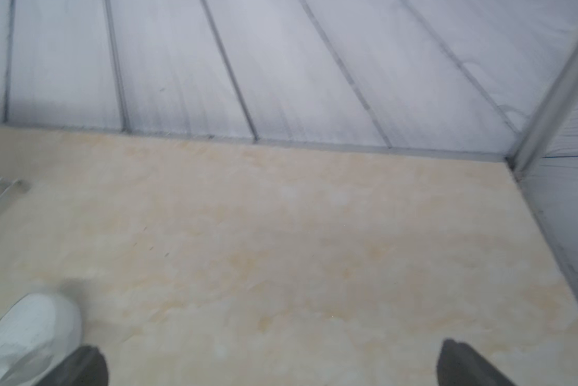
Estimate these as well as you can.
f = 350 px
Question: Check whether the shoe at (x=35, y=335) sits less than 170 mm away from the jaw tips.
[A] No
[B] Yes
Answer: A

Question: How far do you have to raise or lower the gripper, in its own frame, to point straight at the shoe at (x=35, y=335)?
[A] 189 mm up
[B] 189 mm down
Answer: B

